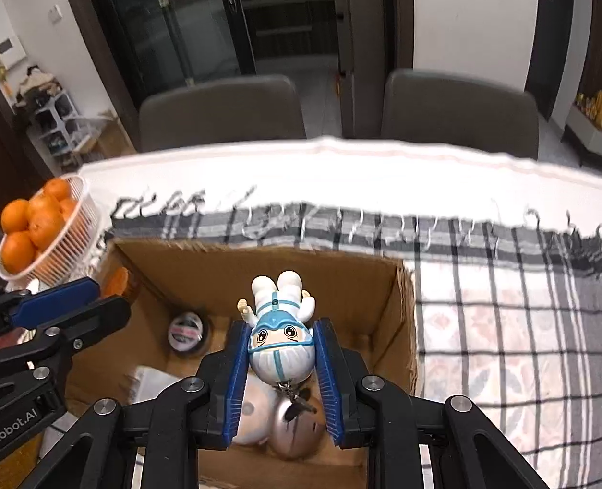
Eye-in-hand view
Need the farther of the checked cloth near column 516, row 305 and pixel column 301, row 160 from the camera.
Pixel column 301, row 160 is more distant.

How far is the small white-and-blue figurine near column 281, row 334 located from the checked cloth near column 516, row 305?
It's about 33.9 cm.

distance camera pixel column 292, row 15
Pixel column 292, row 15 sits about 235.0 cm away.

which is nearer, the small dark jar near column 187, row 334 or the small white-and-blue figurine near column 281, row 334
It looks like the small white-and-blue figurine is nearer.

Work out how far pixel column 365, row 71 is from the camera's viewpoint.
Roughly 130.8 cm.

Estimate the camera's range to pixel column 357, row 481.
Somewhere near 16.0 cm.

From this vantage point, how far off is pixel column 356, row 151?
It's 49.3 cm away.

